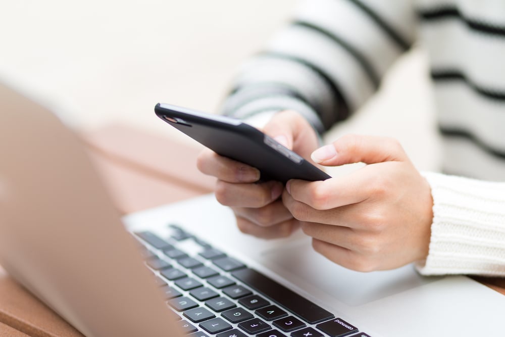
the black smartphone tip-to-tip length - 126 mm
